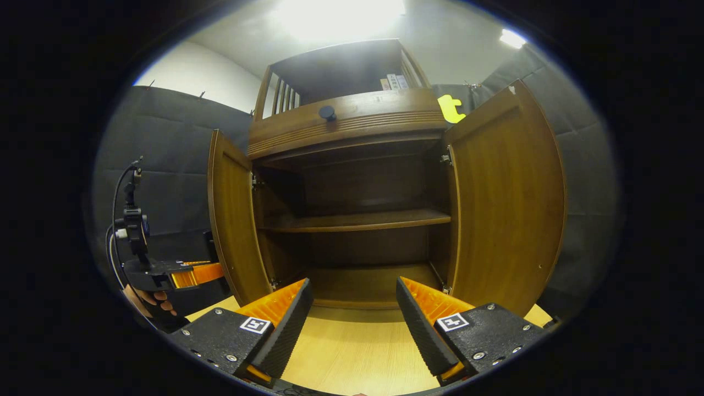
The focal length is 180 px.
shallower of pixel <452, 183> and pixel <340, 263> - pixel <452, 183>
pixel <289, 212> range from camera - 63.5cm
pixel <436, 274> z-depth - 52.6cm
dist pixel <452, 183> to pixel <398, 187> - 34.4cm
depth gap pixel <398, 187> vs pixel <304, 121> - 30.3cm
pixel <311, 75> distance from viewpoint - 58.5cm
